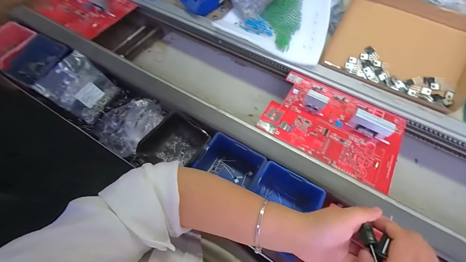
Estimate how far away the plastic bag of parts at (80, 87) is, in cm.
49.2
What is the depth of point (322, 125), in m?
0.428
